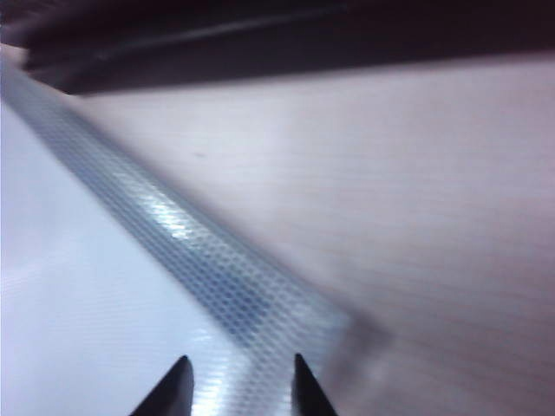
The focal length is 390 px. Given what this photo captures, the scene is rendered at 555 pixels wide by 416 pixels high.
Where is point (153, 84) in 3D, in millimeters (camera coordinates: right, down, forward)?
(-59, -56, 181)

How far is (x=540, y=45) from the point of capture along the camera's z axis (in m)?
0.093

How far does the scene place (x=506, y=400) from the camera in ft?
0.302

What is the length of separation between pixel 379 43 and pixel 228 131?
6.4cm

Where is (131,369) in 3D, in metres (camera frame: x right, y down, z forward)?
(-0.064, 0.070, 0.169)

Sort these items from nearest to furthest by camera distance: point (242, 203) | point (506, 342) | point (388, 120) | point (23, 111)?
point (506, 342) → point (388, 120) → point (242, 203) → point (23, 111)

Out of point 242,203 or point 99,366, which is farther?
point 99,366

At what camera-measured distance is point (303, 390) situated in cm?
8.2

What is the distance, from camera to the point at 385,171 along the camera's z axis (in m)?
0.113

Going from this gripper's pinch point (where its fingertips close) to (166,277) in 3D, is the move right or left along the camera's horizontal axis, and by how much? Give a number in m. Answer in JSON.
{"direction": "left", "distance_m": 0.038}

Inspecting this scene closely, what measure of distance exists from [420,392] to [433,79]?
0.274ft

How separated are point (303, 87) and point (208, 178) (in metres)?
0.051

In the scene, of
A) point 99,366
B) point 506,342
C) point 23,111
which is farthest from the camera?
point 23,111

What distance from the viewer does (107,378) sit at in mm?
178

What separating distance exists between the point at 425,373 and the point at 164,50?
0.453 ft

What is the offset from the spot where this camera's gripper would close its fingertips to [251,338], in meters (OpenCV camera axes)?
(-0.001, 0.008, 0.039)

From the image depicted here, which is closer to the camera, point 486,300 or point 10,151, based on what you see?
point 486,300

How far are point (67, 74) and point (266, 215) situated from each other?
0.413ft

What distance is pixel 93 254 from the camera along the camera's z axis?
19.5 cm

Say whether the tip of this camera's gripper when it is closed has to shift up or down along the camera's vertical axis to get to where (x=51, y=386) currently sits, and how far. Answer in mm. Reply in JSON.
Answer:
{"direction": "down", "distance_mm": 57}

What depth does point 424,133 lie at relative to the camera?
0.355 feet

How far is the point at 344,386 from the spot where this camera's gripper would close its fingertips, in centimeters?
3.6

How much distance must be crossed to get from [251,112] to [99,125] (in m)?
0.103

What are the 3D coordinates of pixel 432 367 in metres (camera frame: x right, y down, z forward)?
(0.039, 0.041, 0.102)

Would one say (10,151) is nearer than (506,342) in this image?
No

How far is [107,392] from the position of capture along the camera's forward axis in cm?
17.7

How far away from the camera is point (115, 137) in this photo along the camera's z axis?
196 mm
